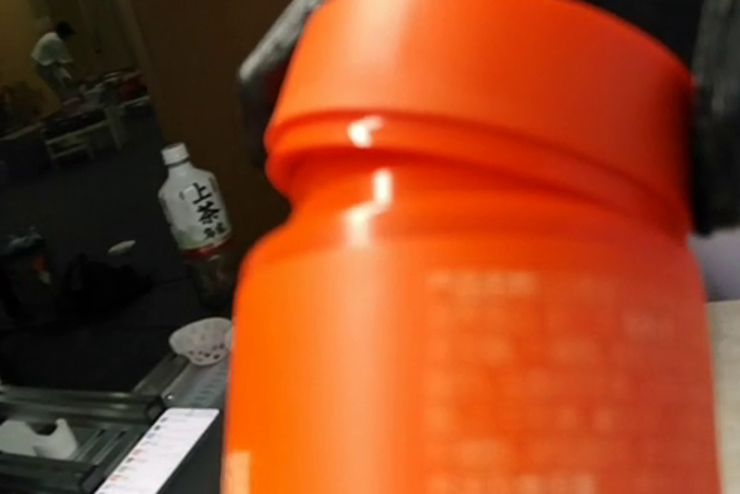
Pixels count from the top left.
the bottle at <192, 203> measured length - 20.8 cm.
grip width for the bottle at <192, 203> - 7.3 cm.
est. distance the bottle at <192, 203> to the cap at <176, 153> - 6.4 cm.
